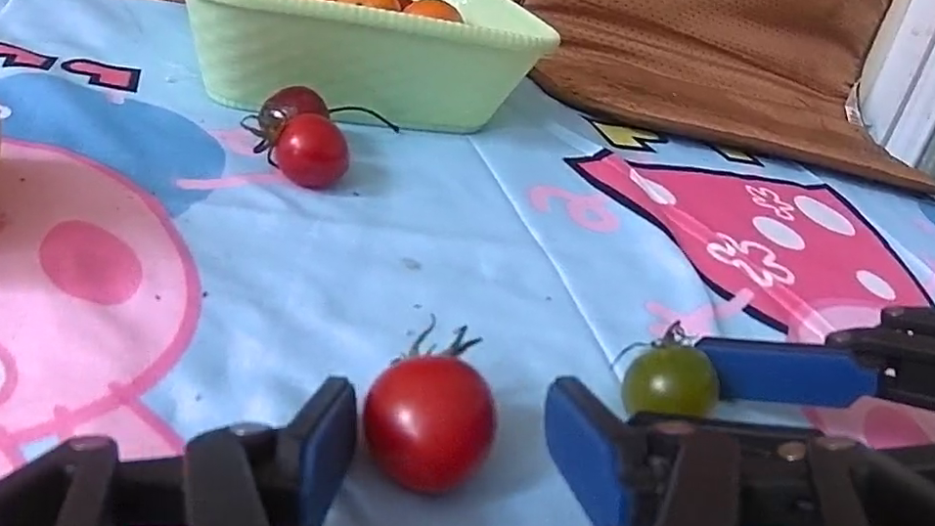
### to bring the red tomato at (430,419) to the green tray at (435,75), closer to camera or farther from camera?
Farther

### Which direction in the image, down or up, should the red tomato at (430,419) be moved toward the green tray at (435,75)?
Up

### Compared with 6 cm, is the red tomato at (430,419) narrower? Yes or no?
Yes

